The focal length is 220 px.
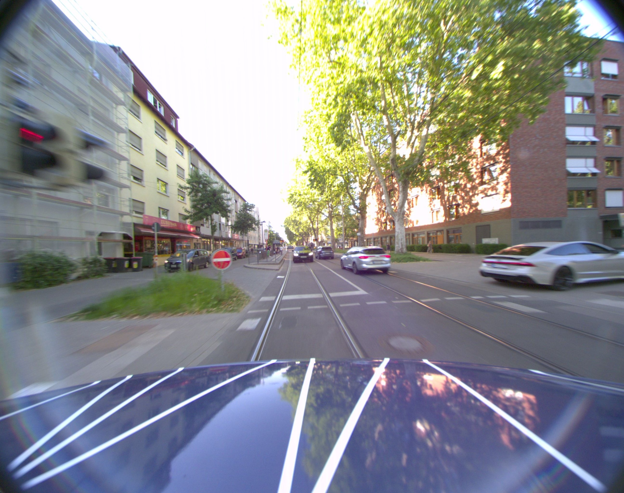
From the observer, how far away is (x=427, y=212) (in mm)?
32612

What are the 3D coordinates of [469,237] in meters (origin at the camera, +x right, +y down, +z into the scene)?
(17.85, -1.31, 24.98)

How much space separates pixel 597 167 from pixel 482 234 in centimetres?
1149

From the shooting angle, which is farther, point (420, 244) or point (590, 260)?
point (420, 244)

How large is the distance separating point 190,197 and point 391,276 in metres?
22.3

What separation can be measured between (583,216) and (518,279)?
2484 centimetres

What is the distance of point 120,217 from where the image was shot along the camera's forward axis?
15.7 metres

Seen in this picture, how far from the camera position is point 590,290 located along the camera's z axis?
22.5 feet

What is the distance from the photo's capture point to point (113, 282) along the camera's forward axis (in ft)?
38.4

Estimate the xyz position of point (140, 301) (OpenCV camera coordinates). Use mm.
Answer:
(-5022, 1536, 6373)

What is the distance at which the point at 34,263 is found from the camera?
9.43m

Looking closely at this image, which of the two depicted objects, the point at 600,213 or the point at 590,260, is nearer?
the point at 590,260

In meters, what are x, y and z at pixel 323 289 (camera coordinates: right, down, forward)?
(0.41, 1.57, 8.46)

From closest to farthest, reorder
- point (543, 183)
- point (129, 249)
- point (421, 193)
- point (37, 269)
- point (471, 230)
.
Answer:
1. point (37, 269)
2. point (129, 249)
3. point (543, 183)
4. point (471, 230)
5. point (421, 193)

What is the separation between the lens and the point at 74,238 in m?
12.7

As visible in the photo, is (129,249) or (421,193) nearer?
(129,249)

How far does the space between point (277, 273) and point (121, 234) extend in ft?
37.1

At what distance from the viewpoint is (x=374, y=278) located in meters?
10.9

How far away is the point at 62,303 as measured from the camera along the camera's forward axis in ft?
24.5

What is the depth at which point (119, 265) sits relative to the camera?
49.5 feet

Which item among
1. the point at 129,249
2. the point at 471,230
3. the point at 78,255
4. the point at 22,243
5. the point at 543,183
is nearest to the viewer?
the point at 22,243

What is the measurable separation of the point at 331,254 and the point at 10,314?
21250 mm

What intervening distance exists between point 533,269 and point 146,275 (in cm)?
1928
